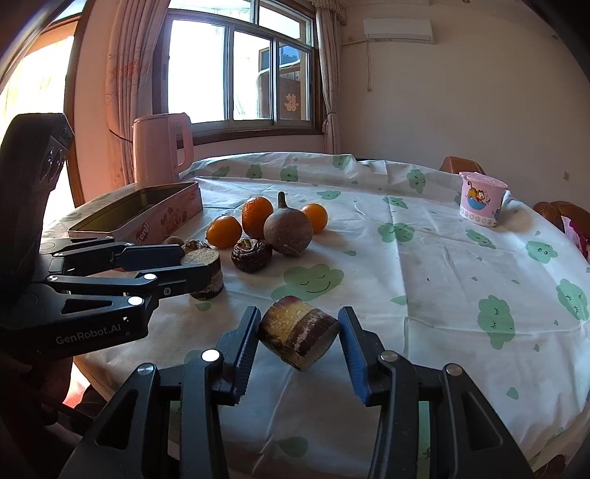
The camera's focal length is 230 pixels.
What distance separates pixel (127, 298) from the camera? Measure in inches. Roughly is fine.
around 3in
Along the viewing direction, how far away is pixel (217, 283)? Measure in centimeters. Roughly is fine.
around 17cm
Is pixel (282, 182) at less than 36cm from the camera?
nope
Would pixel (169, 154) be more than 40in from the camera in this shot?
nope
